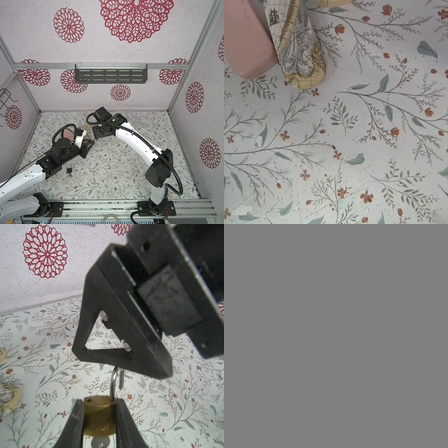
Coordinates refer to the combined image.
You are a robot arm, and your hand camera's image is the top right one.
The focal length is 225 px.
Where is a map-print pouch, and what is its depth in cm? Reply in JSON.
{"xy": [296, 34], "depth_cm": 30.9}
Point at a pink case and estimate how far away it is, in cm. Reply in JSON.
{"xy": [233, 19], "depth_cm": 32.8}
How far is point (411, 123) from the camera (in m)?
0.316
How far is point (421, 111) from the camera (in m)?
0.316
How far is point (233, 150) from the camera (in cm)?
34.4
